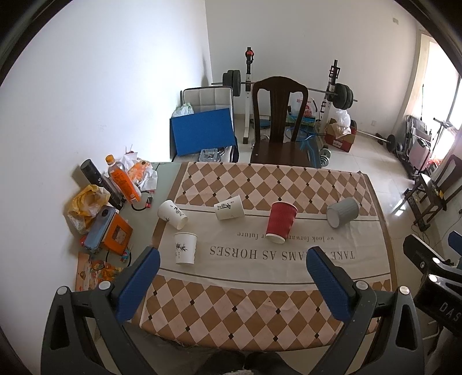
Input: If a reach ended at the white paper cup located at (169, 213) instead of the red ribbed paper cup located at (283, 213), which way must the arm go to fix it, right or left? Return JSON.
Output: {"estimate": "right"}
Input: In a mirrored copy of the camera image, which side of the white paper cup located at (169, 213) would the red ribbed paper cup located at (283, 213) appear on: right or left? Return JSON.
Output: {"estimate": "left"}
